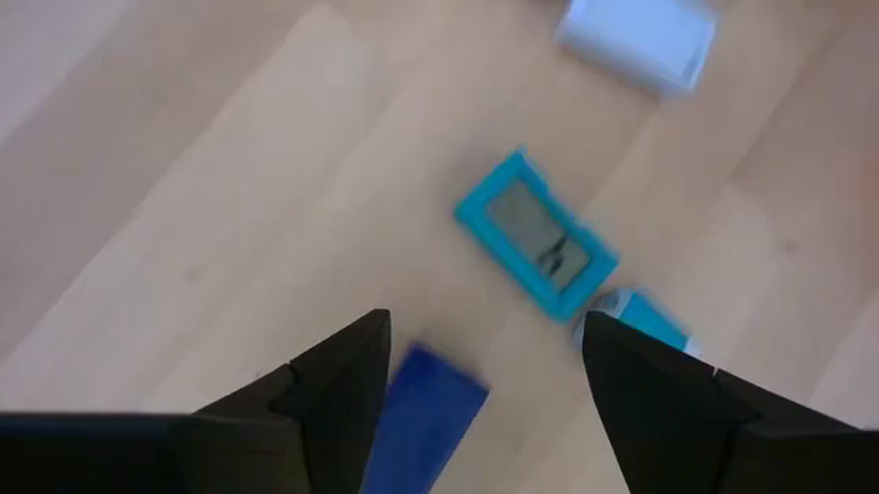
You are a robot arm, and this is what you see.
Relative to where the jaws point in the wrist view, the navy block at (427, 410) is 5.6 cm down.
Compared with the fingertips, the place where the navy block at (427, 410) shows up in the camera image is lower.
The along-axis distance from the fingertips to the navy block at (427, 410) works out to 3.8 cm.
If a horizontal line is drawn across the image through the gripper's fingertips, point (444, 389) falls below it.
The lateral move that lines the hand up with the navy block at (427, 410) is 1.6 cm to the left.
